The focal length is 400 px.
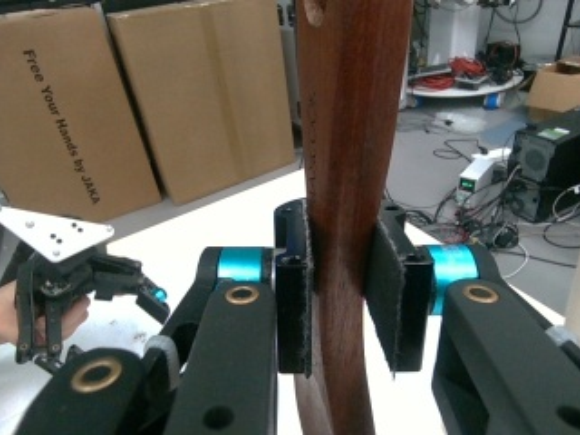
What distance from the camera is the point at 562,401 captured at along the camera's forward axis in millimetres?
47

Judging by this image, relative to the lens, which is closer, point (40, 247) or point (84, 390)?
point (84, 390)

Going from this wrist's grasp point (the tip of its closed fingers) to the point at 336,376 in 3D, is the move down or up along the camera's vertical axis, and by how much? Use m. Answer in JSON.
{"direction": "down", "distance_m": 0.038}

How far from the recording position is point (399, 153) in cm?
225.8

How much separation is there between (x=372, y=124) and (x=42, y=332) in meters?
0.389

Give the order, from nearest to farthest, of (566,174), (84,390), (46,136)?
(84,390) < (566,174) < (46,136)

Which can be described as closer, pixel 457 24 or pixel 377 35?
pixel 377 35

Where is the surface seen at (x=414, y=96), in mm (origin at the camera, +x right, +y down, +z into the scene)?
(880, -854, 2772)

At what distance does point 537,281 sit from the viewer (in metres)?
1.329

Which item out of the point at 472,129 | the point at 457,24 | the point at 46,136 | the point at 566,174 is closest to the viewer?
the point at 566,174

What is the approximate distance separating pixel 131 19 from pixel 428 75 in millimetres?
2015

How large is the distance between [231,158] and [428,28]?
6.056 feet

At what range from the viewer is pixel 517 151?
5.015 feet

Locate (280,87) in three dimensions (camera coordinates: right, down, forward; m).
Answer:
(-0.051, -0.677, 2.057)

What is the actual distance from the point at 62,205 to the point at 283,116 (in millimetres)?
1174

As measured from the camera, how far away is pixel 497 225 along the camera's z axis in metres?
1.548

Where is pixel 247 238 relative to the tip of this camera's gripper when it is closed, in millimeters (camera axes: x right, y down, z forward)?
(-78, 27, 519)

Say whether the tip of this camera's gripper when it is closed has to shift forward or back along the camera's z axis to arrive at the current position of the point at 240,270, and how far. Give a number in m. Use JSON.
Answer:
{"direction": "back", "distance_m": 0.029}

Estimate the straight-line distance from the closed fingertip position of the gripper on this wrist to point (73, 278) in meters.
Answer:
0.349

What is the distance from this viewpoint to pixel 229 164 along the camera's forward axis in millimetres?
2091

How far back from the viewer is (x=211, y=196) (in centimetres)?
210.5

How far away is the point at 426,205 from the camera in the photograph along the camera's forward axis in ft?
5.887

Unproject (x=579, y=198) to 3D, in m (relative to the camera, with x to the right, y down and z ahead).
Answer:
(1.118, -0.074, 1.496)

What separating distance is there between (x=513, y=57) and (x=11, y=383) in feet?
10.952

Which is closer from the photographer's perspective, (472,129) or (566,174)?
(566,174)

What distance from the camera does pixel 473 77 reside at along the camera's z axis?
8.680 ft

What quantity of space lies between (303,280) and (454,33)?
3.133 m
